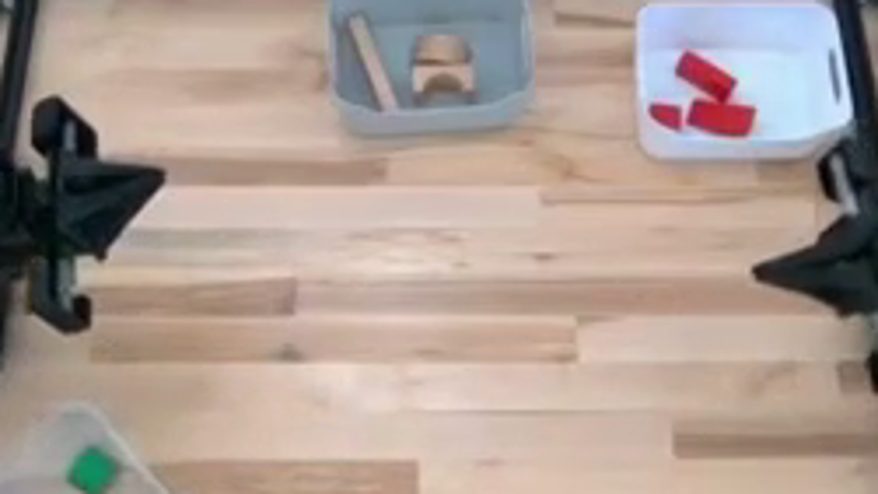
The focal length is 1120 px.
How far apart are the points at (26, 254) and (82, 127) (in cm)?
12.1
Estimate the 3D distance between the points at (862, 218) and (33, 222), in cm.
59.7
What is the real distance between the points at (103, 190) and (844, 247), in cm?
53.9
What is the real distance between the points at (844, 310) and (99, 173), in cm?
55.4
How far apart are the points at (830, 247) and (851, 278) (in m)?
0.027
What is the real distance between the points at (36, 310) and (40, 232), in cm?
6.3
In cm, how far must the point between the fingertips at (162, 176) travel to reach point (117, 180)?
3.3
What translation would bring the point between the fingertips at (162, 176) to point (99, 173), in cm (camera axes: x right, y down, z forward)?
-4.8, -0.2, 0.5
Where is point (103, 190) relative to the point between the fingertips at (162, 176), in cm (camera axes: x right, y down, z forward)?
-4.7, 1.1, 1.0
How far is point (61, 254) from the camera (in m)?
0.806
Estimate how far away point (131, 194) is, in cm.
81.0
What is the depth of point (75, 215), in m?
0.796
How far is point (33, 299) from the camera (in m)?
0.756
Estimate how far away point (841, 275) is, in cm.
78.9
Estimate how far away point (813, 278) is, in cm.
79.2
